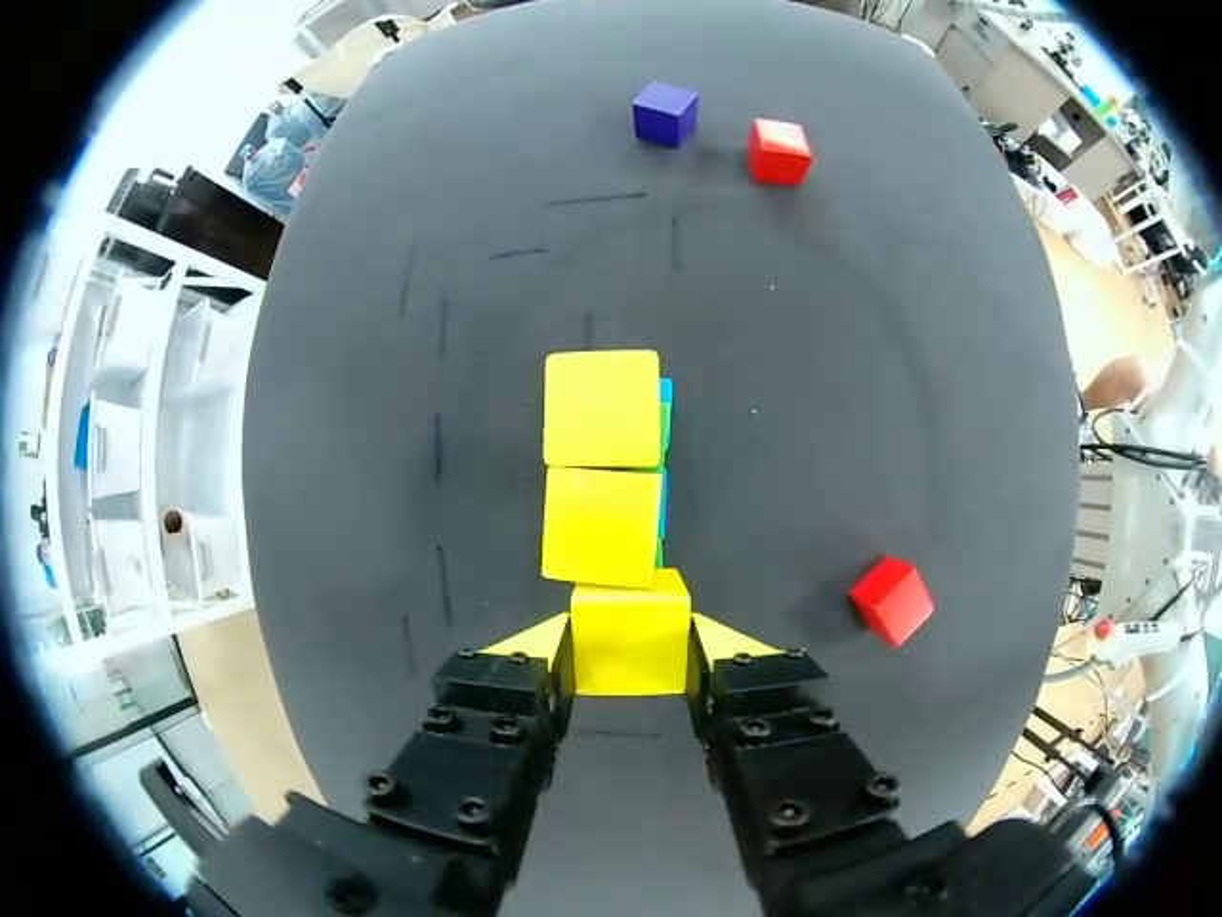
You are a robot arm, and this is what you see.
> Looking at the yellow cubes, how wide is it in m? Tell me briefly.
It measures about 0.030 m.
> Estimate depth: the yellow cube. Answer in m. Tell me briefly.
About 0.101 m from the camera.
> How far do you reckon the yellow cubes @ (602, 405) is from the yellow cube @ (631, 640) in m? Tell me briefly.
Somewhere around 0.063 m.
